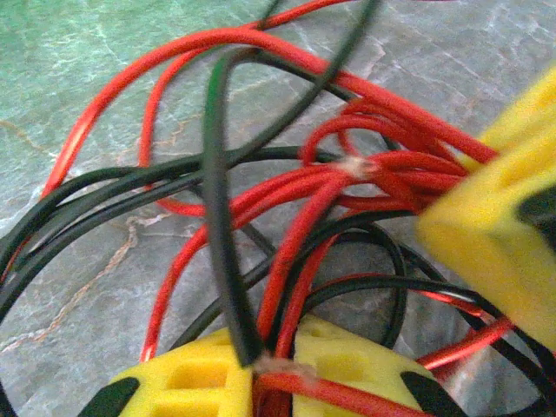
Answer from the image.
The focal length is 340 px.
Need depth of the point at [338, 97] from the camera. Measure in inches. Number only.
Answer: 4.6
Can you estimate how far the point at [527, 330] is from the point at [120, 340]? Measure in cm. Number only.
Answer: 9.8
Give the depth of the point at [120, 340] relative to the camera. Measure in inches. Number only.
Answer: 3.8
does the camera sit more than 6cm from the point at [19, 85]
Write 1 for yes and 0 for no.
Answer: 1
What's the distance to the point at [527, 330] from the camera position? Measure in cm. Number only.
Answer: 6.1
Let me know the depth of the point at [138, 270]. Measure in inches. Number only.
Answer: 4.0
